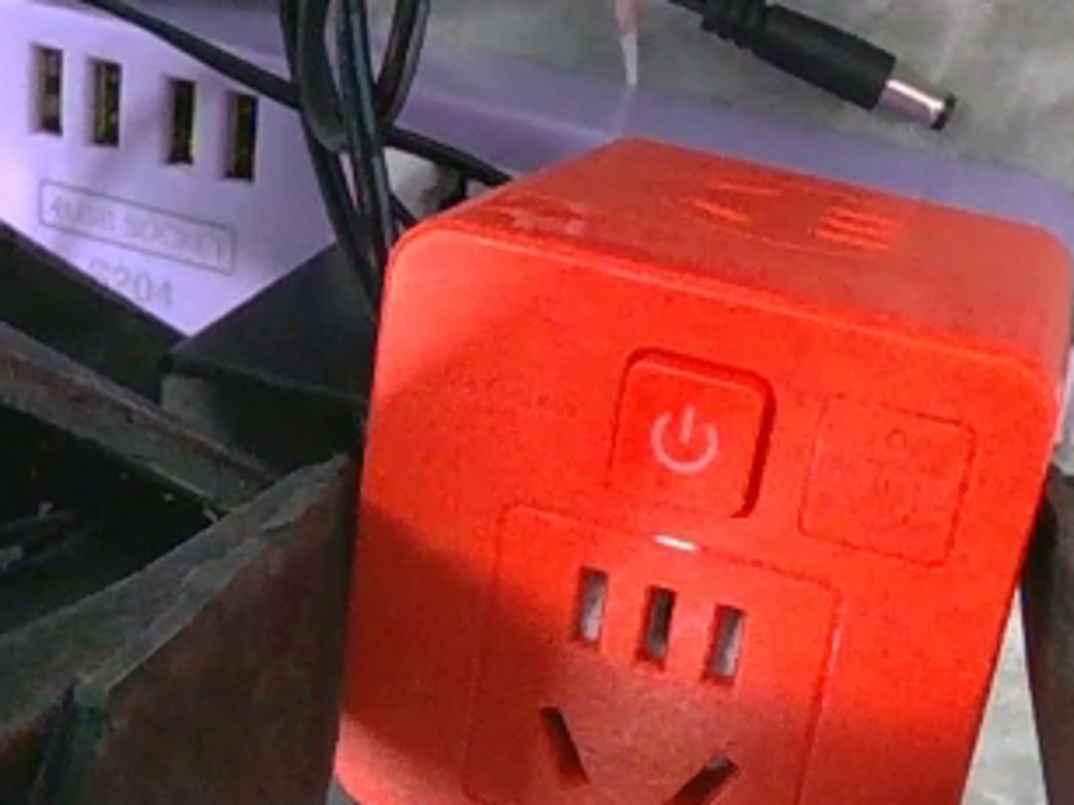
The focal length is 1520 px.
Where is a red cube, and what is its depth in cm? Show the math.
Position in the image: (687, 498)
Opposite edges: (360, 462), (1010, 604)
Span in the image = √((1010 - 360)² + (604 - 462)²) = 665 px
Actual span ≈ 5.8 cm
Depth = focal length × actual span / span in the image = 1520 × 5.8 / 665 = 13.3 cm
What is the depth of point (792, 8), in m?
0.210
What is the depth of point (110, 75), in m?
0.211
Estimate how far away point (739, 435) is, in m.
0.128
